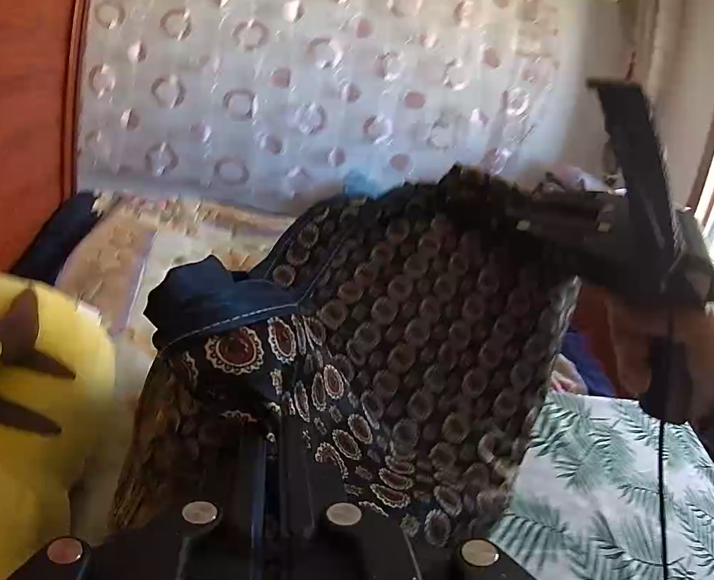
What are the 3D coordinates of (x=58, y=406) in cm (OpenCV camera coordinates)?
(-26.3, 10.3, 31.3)

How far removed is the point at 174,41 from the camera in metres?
1.516

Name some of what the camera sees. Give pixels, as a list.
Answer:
- palm-leaf sheet (637, 519)

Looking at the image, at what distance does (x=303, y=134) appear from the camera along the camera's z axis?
6.049 ft

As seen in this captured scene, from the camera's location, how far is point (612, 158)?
2.082 metres

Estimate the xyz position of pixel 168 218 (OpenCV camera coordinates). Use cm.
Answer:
(-48.4, -19.3, 105.2)

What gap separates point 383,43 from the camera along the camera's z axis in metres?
1.704

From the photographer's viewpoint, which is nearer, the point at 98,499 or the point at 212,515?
the point at 212,515

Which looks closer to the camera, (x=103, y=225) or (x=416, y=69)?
(x=103, y=225)

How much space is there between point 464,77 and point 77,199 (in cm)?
169.4

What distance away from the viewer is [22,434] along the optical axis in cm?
27.1

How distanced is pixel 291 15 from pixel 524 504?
187.3 cm

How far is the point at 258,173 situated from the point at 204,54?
594 millimetres

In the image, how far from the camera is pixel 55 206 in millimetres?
833

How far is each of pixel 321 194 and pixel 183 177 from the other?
2.094 feet

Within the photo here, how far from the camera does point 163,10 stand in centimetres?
143.1

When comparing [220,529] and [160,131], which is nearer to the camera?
[220,529]

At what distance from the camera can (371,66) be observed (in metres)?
1.749
